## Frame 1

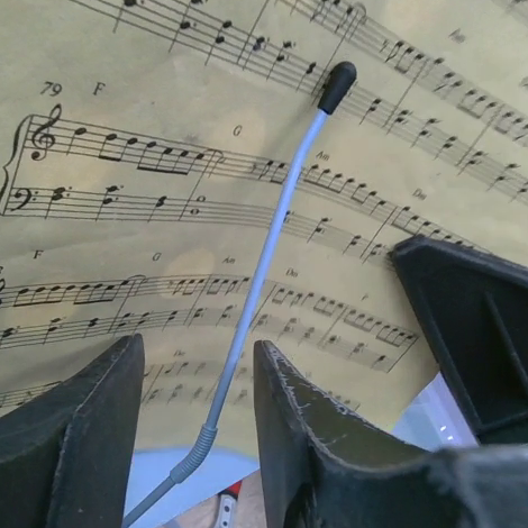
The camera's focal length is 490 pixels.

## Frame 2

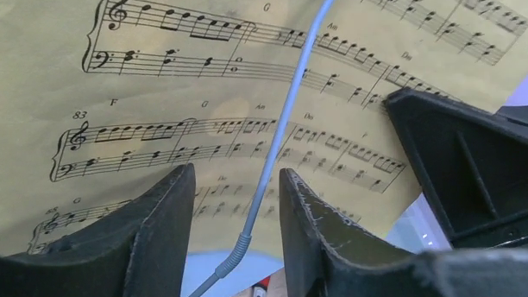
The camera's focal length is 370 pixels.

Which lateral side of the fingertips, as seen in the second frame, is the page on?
left

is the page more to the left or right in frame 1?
left

